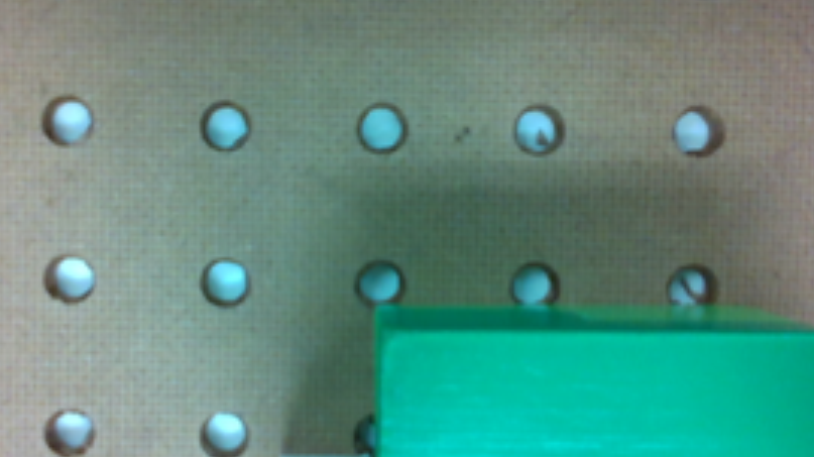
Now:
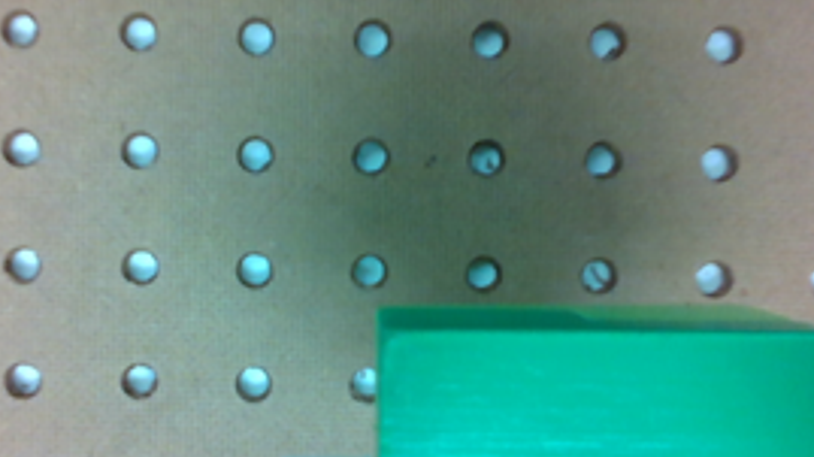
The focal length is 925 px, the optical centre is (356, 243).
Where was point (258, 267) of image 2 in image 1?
[230, 279]
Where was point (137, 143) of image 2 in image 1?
[64, 111]
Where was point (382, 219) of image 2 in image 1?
[397, 213]
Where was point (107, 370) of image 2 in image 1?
[25, 419]
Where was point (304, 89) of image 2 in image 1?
[290, 36]
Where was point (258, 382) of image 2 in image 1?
[231, 432]
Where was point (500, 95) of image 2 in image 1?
[558, 43]
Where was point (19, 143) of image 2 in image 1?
out of view
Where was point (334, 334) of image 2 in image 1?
[332, 368]
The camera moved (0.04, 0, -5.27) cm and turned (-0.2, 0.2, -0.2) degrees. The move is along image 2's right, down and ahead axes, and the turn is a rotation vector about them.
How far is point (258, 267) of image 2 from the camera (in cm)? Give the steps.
In image 1: (230, 279)
Lens distortion: small
Corrected for the turn = (230, 279) rotated by (0.2, -0.2, 0.2) degrees = (227, 275)
Shift in x = 227 - 258 = -31 px
Pixels from centre = 227 - 356 = -129 px
Depth = (focal length * move right - pixels from centre * move ahead) / shift = (925 * 0.04 - (-129) * (-5.27)) / (-31) = (37 - 679.83) / (-31) = -642.83 / (-31) = 20.7 cm
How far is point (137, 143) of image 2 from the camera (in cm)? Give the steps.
In image 1: (64, 111)
Lens distortion: small
Corrected for the turn = (64, 111) rotated by (0.2, -0.2, 0.2) degrees = (61, 107)
Shift in x = 61 - 137 = -76 px
Pixels from centre = 61 - 356 = -295 px
Depth = (focal length * move right - pixels from centre * move ahead) / shift = (925 * 0.04 - (-295) * (-5.27)) / (-76) = (37 - 1554.65) / (-76) = -1517.65 / (-76) = 20.0 cm
